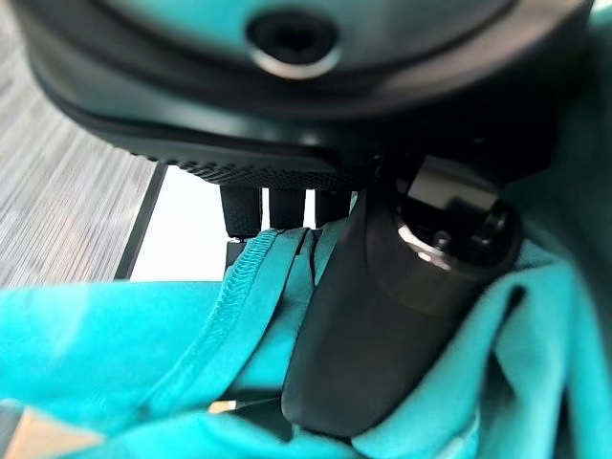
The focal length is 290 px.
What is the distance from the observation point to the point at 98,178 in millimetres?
757

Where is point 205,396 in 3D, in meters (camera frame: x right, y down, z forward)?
(-0.038, 0.052, 0.097)

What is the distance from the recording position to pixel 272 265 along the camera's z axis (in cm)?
9.7

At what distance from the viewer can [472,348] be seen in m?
0.063

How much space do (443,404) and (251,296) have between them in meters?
0.061

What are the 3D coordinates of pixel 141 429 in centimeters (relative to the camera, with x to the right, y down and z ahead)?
(-5.6, 5.9, 9.0)

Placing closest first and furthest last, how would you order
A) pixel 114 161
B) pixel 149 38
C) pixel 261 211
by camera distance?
1. pixel 149 38
2. pixel 261 211
3. pixel 114 161

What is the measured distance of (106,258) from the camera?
0.736 meters

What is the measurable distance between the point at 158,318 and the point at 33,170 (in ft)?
2.694

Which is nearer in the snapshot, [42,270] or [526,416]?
[526,416]

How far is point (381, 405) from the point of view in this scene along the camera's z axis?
0.075 metres

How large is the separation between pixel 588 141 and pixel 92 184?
944 mm

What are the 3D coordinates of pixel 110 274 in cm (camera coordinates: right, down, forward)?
(-53.1, 8.6, 73.5)

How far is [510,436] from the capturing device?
64 mm

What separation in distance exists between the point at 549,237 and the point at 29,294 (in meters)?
0.164

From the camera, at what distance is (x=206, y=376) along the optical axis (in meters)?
0.096

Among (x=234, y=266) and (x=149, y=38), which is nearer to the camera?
(x=149, y=38)

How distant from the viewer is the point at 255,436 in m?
0.087

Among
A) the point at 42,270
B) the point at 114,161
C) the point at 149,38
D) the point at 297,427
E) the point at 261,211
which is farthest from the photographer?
the point at 114,161

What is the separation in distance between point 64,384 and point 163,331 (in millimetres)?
38

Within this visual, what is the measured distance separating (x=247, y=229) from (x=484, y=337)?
93mm

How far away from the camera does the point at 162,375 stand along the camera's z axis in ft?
0.324

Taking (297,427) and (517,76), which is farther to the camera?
(297,427)
